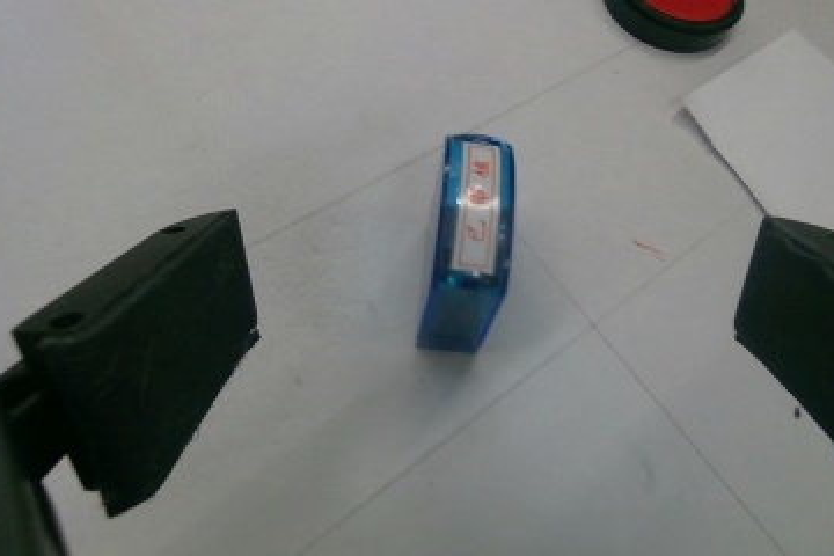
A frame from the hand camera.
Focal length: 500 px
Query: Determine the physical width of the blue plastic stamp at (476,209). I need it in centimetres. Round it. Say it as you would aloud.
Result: Two centimetres.
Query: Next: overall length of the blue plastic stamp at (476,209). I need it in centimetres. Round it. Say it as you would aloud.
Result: Seven centimetres.
